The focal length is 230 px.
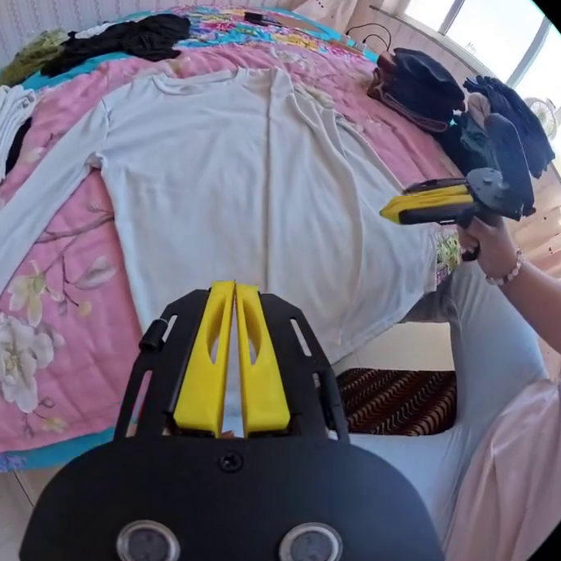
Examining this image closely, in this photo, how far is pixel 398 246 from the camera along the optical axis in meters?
0.40

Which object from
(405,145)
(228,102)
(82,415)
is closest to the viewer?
(82,415)

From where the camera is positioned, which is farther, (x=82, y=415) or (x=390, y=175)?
(x=390, y=175)

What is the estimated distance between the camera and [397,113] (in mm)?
664

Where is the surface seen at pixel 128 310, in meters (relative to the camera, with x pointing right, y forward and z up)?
(-0.191, 0.247, -0.040)

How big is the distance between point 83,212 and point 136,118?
25.7cm

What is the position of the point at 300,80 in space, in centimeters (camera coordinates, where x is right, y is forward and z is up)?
(9.2, 56.2, 62.5)

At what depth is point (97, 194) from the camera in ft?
0.88

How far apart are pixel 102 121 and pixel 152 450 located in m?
0.56

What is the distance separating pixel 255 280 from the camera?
0.30 metres

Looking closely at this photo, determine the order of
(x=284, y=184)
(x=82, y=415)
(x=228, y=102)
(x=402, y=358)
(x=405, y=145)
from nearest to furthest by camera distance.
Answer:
(x=82, y=415) < (x=284, y=184) < (x=228, y=102) < (x=405, y=145) < (x=402, y=358)

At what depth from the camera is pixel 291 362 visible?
8.0cm

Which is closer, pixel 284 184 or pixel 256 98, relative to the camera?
pixel 284 184

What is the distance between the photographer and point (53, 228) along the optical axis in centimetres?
23.1

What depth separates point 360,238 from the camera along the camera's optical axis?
0.37 meters

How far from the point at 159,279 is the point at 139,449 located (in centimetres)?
25.6

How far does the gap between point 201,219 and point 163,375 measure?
0.899 ft

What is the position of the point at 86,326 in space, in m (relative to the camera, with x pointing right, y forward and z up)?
(-0.245, 0.221, -0.060)

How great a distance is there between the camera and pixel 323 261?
343 mm

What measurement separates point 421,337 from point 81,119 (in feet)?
5.44

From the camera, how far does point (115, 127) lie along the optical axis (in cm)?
31.8

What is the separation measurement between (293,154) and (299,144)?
0.127ft
